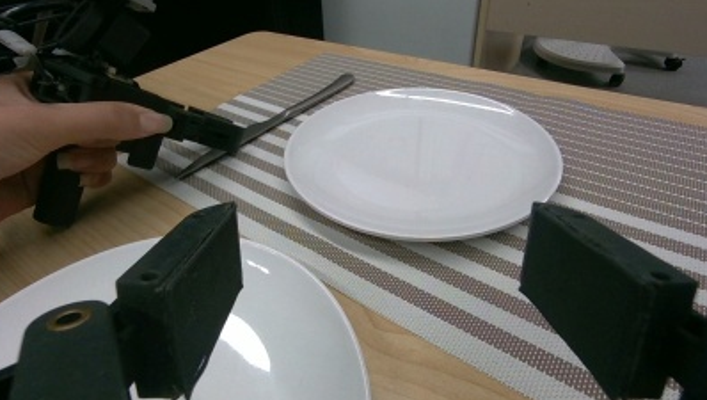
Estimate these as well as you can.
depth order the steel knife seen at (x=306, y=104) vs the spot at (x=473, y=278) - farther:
the steel knife seen at (x=306, y=104)
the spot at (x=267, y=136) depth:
35.3 centimetres
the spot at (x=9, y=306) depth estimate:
19.0 centimetres
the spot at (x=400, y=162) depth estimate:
30.2 centimetres
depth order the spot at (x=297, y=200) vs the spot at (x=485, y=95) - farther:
the spot at (x=485, y=95)
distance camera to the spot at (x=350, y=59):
49.3 centimetres
